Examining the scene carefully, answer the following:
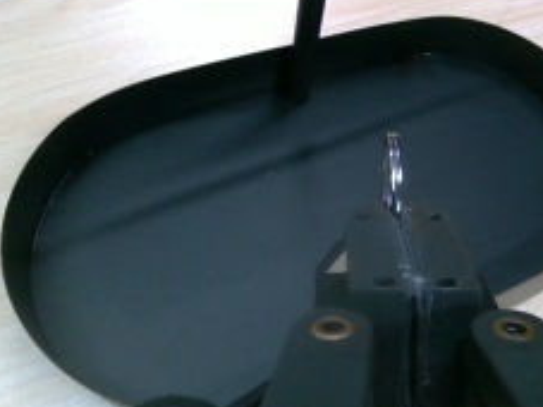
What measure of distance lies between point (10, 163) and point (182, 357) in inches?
4.84

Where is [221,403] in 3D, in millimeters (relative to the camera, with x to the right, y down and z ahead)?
(-19, 80, 211)

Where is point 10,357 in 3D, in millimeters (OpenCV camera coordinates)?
(-100, 60, 216)

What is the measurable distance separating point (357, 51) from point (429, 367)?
0.24m

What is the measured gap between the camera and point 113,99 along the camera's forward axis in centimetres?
24.7

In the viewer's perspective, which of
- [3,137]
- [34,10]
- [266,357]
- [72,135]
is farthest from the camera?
[34,10]

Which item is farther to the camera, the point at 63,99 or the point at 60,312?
the point at 63,99

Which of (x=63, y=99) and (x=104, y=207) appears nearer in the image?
(x=104, y=207)

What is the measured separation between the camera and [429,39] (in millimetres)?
300

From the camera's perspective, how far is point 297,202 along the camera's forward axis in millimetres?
256

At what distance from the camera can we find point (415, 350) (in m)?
0.08

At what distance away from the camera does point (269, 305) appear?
0.23 meters

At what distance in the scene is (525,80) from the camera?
0.30 metres

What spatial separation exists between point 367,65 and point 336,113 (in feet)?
0.14

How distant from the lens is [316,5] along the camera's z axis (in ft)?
0.79

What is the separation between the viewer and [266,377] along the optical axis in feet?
0.71

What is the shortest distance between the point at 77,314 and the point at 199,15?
0.597 feet

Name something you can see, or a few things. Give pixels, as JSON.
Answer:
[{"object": "thin metal ring", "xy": [391, 171]}]
